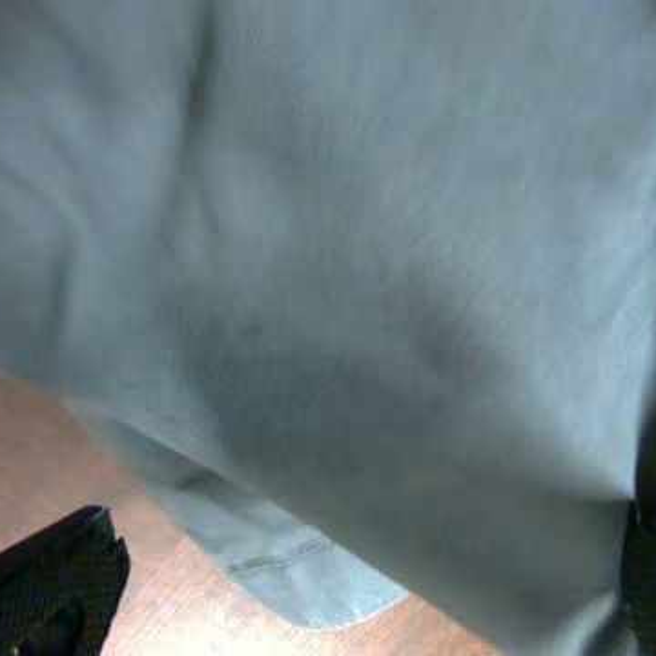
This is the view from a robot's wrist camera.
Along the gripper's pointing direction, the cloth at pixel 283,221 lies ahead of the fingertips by 6.9 centimeters.
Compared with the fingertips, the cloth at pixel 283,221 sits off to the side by 2.2 centimeters left.
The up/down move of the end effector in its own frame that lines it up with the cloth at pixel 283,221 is 3.5 centimeters up.
